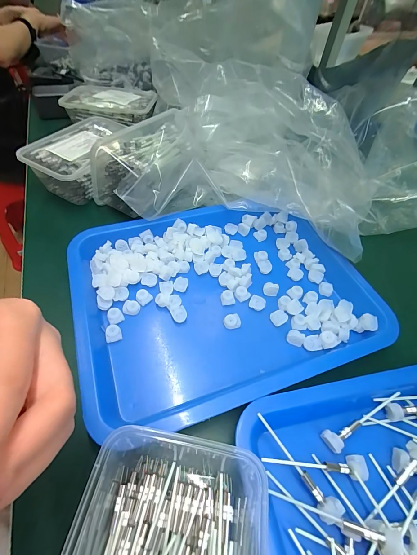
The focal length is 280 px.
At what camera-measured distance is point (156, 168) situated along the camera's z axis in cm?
36.1

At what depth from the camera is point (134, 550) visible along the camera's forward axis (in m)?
0.192

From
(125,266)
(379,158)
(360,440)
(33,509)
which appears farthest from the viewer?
(379,158)

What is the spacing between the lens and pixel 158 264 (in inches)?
13.92

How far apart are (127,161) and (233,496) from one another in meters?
0.378

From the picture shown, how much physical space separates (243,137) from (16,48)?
689mm

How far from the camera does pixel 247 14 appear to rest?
0.456 metres

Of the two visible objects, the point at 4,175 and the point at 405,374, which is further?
the point at 4,175

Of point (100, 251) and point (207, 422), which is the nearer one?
point (207, 422)

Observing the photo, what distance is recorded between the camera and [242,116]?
42.1 centimetres

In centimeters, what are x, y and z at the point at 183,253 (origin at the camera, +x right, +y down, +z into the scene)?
(-3.3, -3.1, 36.7)

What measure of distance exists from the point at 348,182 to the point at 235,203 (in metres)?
0.201

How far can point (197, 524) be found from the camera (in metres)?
0.207

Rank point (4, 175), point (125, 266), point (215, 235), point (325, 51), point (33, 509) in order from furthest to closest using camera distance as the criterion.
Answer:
point (4, 175) → point (325, 51) → point (215, 235) → point (125, 266) → point (33, 509)

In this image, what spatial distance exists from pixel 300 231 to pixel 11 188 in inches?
43.02

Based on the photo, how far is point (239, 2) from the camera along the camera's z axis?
43.1 cm

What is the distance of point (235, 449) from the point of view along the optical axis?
19.3 cm

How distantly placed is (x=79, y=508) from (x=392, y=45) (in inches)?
26.61

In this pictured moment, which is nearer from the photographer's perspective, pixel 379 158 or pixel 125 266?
pixel 125 266

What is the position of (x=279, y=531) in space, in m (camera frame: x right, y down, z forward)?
(0.054, 0.195, 0.213)

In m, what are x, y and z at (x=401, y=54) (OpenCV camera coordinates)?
(0.307, -0.355, 0.438)

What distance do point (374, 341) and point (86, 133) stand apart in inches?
20.07

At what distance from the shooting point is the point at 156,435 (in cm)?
19.7
